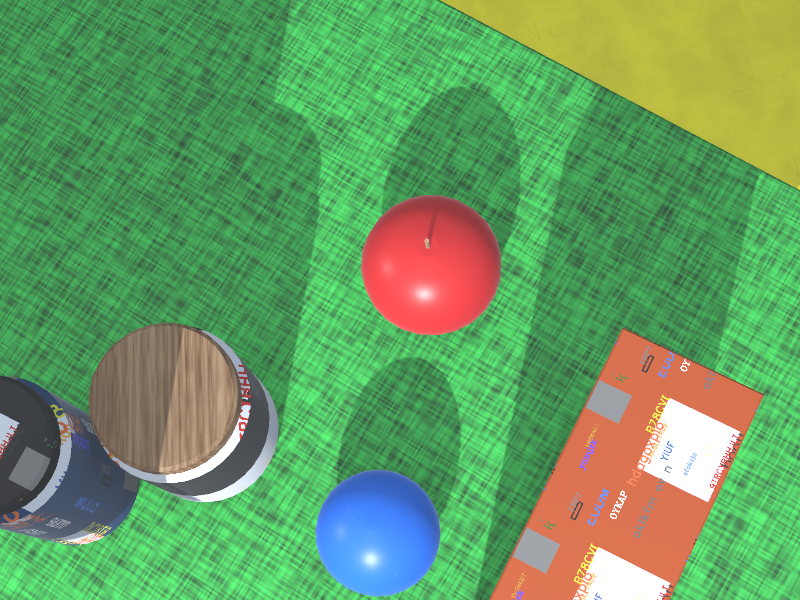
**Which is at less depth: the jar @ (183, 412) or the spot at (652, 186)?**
the jar @ (183, 412)

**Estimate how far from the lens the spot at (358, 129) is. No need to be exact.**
812 mm

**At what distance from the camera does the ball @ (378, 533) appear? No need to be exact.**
683 mm

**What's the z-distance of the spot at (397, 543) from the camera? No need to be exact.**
684 mm

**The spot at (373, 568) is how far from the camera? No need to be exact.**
685 mm

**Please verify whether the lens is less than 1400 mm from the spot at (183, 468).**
yes

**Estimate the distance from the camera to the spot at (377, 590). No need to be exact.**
696 mm

